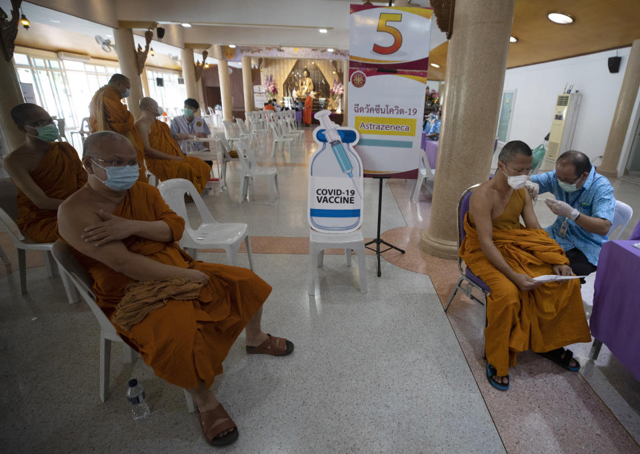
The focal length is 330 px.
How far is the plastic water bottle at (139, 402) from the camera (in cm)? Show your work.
Edges: (131, 378), (142, 419)
Actual span ≈ 18.9 cm
Span in pixels = sqrt((142 - 131)^2 + (419 - 378)^2) = 42 px
Distance from the camera = focal length * actual span / span in pixels = 330 * 18.9 / 42 = 148.5 cm
